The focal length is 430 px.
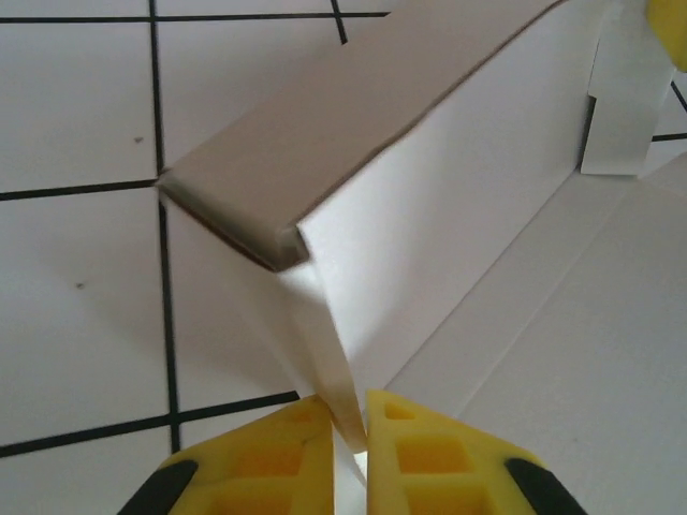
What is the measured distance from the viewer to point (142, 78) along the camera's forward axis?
20.7 cm

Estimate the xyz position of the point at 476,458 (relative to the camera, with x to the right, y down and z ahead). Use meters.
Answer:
(0.021, 0.030, 0.064)

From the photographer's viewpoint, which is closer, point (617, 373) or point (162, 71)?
point (617, 373)

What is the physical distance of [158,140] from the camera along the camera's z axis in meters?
0.196

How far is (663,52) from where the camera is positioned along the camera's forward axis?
0.159 m

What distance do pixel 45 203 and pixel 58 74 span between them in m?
0.070

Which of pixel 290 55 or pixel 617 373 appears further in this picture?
pixel 290 55

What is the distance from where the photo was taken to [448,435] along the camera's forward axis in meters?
0.072

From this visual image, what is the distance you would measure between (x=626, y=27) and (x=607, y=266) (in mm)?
100

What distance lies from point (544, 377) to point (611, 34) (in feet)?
0.437

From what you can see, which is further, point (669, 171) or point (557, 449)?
point (669, 171)

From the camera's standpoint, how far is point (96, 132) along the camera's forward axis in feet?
0.632

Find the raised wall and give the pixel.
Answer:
(429, 204)

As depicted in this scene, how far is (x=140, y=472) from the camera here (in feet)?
0.480

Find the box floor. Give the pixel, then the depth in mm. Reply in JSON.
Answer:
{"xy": [580, 354], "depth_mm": 178}

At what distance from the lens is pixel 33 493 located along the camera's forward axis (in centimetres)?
14.0

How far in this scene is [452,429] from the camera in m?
0.073

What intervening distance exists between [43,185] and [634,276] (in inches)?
10.48

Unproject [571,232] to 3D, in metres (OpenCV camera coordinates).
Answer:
(0.111, -0.013, 0.204)
